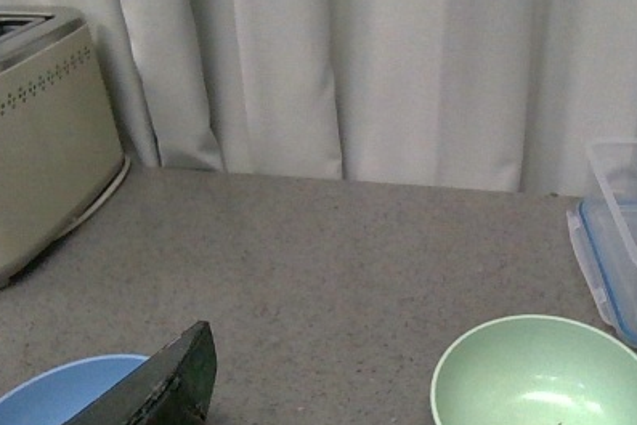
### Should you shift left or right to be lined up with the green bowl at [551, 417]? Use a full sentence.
From the hand's current position, the green bowl is to the right.

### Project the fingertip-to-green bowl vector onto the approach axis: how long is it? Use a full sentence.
In the pointing direction, the distance still to close between the jaws and the green bowl is 0.210 metres.

